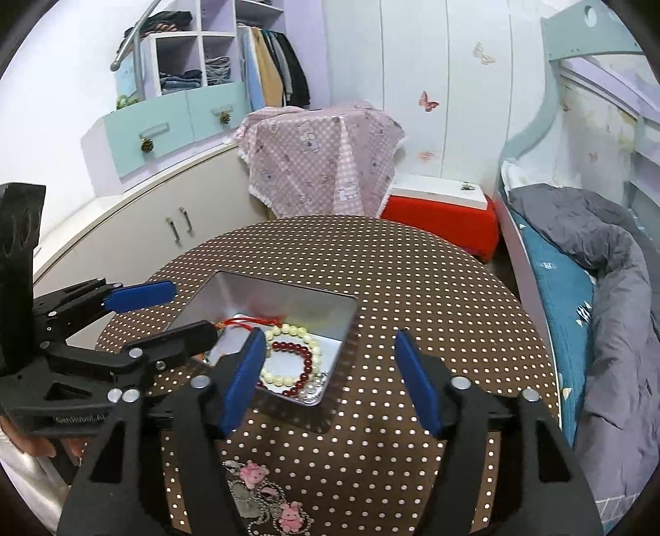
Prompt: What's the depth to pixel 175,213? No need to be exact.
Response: 74 centimeters

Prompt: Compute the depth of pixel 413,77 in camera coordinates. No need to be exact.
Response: 110 centimeters

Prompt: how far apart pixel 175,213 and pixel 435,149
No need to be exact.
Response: 143 centimeters

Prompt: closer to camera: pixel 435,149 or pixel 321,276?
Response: Pixel 321,276

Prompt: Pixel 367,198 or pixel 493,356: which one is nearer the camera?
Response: Pixel 493,356

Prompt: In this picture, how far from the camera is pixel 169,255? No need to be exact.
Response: 75 centimeters

